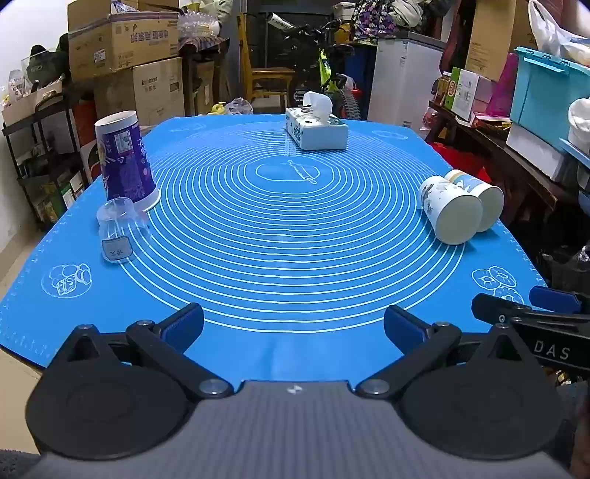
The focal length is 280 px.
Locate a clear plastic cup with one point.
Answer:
(120, 230)

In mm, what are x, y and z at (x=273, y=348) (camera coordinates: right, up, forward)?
(-16, -78, 189)

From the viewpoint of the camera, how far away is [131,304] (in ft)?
0.671

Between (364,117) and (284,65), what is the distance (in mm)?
1321

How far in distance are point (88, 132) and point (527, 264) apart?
1.401 m

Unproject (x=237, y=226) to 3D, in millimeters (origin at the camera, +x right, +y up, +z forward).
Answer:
(-63, 16, 295)

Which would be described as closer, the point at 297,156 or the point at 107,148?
the point at 107,148

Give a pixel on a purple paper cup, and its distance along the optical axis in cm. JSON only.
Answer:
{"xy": [125, 162], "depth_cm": 26.3}

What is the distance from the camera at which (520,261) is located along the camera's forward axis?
27.2cm

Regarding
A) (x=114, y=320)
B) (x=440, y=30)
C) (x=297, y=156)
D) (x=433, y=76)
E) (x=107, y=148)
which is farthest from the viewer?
(x=440, y=30)

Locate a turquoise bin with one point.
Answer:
(546, 96)

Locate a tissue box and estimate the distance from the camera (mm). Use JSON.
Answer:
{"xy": [317, 127], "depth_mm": 442}

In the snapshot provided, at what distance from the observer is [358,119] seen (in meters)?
0.781

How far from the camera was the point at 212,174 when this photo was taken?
0.385 m

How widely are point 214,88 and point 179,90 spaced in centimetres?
60.4

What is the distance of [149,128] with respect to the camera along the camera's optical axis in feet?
2.959

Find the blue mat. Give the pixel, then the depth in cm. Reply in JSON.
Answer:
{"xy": [295, 236], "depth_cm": 28.6}

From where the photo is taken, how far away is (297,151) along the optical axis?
46.4cm

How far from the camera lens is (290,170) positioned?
40.3cm

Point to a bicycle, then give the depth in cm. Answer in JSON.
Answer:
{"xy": [328, 74], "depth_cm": 112.6}

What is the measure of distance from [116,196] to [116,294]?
0.442ft

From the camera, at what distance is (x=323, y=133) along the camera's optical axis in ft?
1.478

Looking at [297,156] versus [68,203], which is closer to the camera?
[297,156]
